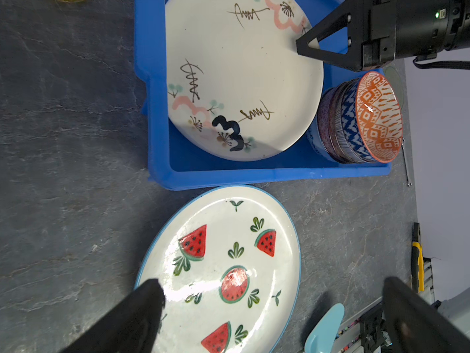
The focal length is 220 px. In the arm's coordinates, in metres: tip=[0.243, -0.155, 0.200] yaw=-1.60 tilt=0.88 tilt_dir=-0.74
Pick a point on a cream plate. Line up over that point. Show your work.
Cream plate: pixel (223, 260)
Where the gripper would land: (164, 243)
Offset right in the image ≈ 0.069 m
Offset up in the image ≈ -0.025 m
Image right, in the arm's axes = (cos(yaw), sin(yaw)) = (cos(-1.60), sin(-1.60)) = (-0.029, -1.000)
Image up, in the arm's axes = (-sin(yaw), cos(yaw)) = (1.000, -0.029)
Move = offset right × image right + offset up × image up = 0.069 × (-0.029, -1.000) + (-0.025) × (1.000, -0.029) = (-0.027, -0.068) m
Goal = tip + move = (0.243, -0.155) + (-0.027, -0.068) = (0.216, -0.223) m
Length of the move = √((-0.027)² + (-0.068)²) = 0.073 m
Lined up before moving (within 0.02 m)? 0.073 ≥ 0.02, so no
